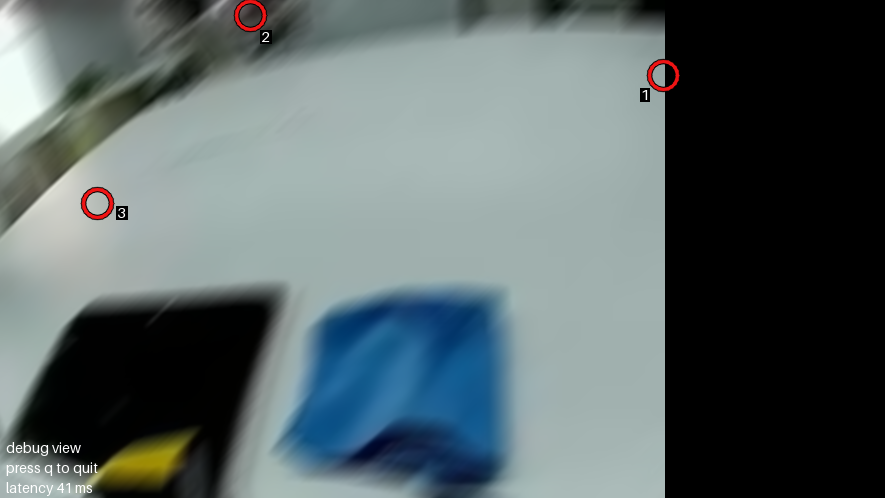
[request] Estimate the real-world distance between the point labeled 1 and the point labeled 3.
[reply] About 0.906 meters.
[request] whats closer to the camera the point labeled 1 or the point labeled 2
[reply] The point labeled 1.
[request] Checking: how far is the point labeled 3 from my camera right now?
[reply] About 0.610 meters.
